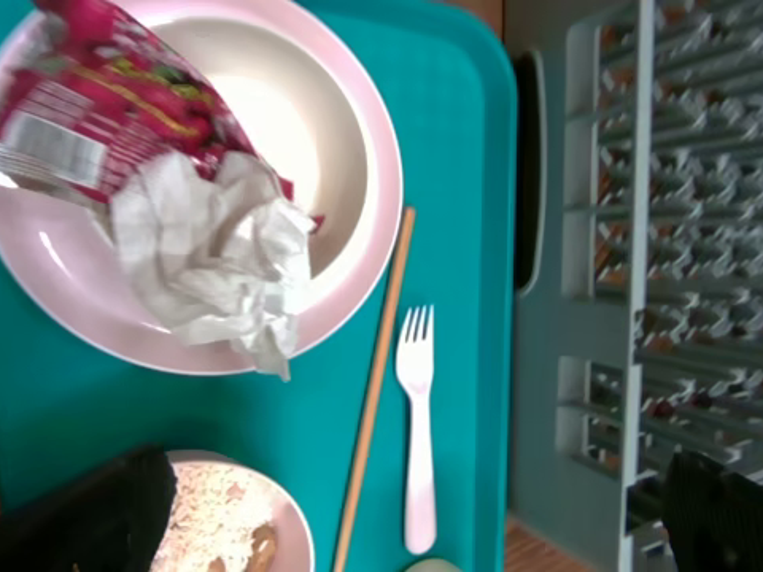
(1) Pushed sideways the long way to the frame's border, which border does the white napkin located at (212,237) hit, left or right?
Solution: right
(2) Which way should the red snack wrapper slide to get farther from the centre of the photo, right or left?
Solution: left
